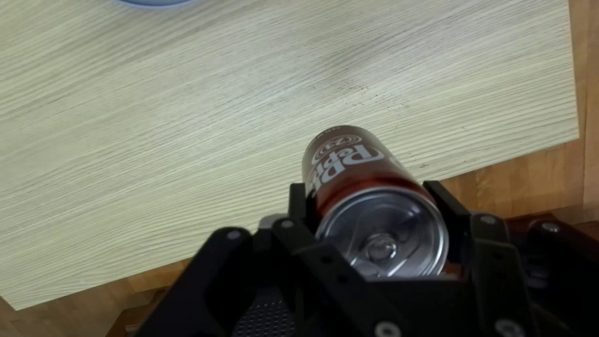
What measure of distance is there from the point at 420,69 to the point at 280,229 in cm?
32.2

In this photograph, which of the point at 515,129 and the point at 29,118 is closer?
the point at 515,129

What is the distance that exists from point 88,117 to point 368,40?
36.3cm

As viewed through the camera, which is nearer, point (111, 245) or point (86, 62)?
point (86, 62)

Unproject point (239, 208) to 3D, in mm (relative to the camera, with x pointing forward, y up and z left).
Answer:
(486, -56, 88)

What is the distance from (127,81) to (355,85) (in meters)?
0.275

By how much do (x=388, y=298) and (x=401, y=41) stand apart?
337 mm

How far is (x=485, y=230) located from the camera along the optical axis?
0.119 metres

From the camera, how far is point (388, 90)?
39.3 centimetres

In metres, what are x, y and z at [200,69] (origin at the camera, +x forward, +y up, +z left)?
(0.404, 0.116, 0.119)

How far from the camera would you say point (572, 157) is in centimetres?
117.8

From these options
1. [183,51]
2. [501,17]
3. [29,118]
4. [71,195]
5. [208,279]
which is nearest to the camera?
[208,279]

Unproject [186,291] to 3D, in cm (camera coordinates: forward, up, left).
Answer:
(9.1, -3.3, 3.1)

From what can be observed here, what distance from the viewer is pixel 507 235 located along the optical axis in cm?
11.8

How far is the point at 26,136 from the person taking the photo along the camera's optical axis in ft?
1.524

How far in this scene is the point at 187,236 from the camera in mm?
517

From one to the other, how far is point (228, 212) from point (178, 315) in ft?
1.364

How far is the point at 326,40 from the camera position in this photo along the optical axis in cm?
37.6

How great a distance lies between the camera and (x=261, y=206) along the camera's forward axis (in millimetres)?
482

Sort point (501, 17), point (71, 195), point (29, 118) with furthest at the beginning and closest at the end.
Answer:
point (71, 195), point (29, 118), point (501, 17)

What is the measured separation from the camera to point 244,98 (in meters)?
0.415

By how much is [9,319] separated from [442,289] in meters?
2.389

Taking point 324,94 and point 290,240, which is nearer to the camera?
point 290,240
